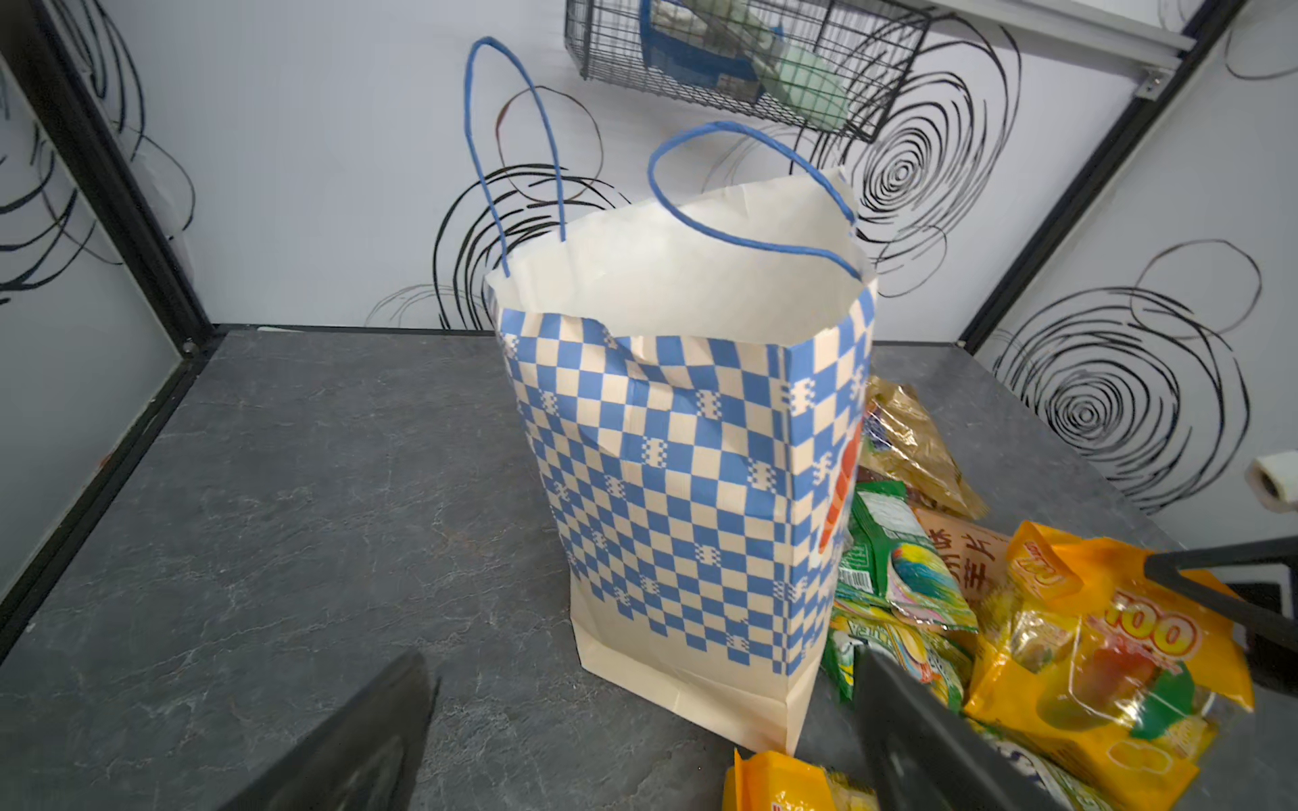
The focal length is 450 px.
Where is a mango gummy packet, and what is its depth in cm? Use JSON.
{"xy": [1111, 671], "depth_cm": 28.2}
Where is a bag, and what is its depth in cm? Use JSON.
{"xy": [687, 347], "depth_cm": 16.9}
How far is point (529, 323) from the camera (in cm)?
21.8
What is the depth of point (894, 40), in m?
0.521
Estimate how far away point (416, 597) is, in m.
0.356
